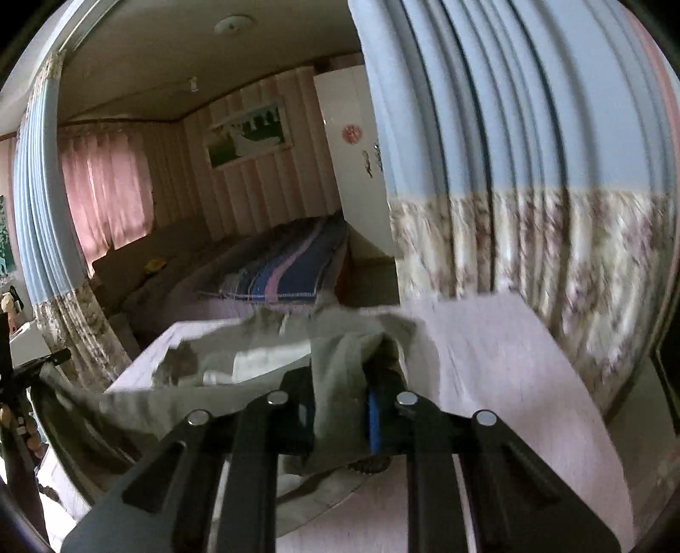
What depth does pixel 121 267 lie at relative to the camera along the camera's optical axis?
2.085 meters

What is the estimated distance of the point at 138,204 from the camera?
7.732ft

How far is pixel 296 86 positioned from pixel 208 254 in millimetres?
2320

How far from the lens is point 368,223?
2.671 metres

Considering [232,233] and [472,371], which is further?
[232,233]

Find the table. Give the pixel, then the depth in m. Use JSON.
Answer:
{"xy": [488, 360], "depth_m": 0.358}

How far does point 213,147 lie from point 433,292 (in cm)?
371.4

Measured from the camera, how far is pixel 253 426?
2.54 inches

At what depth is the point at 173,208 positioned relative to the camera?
2.957 meters

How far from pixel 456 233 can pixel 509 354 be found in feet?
0.884

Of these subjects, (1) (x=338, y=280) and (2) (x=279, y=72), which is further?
(2) (x=279, y=72)

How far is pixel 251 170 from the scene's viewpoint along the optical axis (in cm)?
315.2

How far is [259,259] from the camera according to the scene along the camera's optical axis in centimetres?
195.9

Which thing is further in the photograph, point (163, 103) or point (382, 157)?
point (163, 103)

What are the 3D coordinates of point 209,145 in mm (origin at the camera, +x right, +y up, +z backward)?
(-1871, 1918, -3033)

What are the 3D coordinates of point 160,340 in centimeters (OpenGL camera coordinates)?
(-56.1, -19.0, -65.8)

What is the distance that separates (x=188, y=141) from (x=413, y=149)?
13.093 feet

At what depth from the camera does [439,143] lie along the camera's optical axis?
448mm
